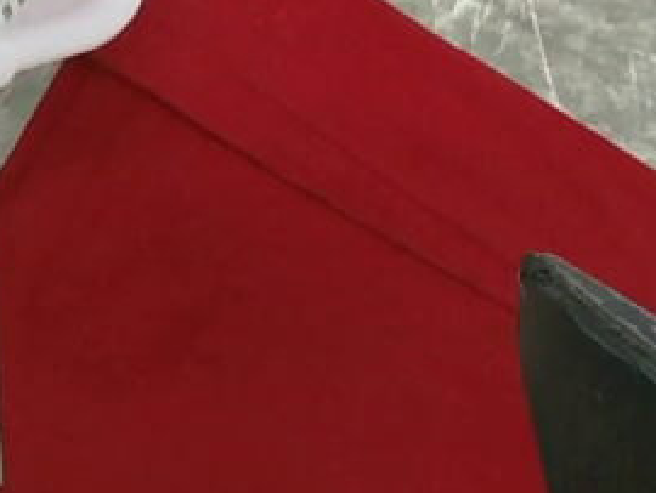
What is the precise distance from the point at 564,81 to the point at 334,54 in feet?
0.482

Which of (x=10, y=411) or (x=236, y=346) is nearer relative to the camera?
(x=10, y=411)

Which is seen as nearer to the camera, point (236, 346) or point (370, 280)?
point (236, 346)

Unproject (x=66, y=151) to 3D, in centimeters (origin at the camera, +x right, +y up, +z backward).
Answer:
(-11.1, 4.0, -39.7)

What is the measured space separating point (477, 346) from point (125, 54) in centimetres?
21.4

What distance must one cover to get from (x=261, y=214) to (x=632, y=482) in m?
0.334

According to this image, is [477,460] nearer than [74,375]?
No

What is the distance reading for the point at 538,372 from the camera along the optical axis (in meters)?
0.143

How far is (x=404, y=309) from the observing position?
45.0 centimetres

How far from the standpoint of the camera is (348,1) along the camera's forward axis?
1.568 ft

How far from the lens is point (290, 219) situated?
0.436 metres

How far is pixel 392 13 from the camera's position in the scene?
1.601 ft

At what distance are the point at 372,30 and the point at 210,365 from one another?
0.191 metres

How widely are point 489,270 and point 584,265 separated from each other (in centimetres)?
6.0

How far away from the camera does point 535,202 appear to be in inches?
19.64

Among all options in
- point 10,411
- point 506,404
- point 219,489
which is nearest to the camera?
point 10,411

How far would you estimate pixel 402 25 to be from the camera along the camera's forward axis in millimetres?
490

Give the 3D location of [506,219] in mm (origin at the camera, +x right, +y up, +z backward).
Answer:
(90, 14, -488)

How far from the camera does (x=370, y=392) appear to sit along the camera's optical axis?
1.420 feet

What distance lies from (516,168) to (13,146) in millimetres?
254

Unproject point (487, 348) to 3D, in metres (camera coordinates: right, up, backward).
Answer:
(0.075, -0.048, -0.465)

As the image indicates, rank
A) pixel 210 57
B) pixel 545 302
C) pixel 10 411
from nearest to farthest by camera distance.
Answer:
pixel 545 302, pixel 10 411, pixel 210 57

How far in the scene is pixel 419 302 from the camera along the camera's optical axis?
0.455 meters
